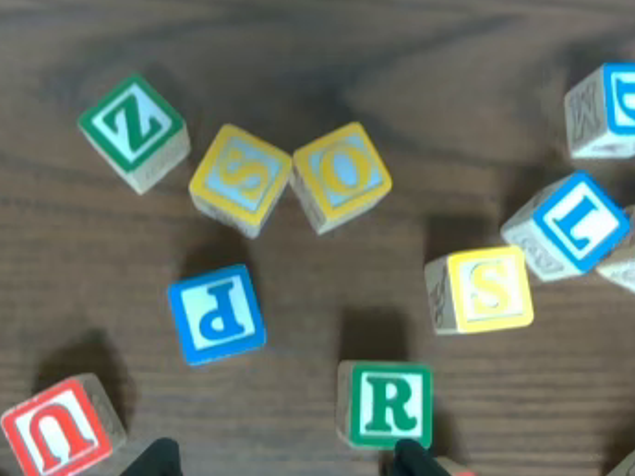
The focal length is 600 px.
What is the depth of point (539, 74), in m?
0.271
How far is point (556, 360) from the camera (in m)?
0.253
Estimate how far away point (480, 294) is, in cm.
22.3
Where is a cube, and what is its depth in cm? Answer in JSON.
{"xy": [621, 104], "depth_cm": 23.9}
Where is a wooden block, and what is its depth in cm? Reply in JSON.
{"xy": [342, 185], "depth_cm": 22.6}
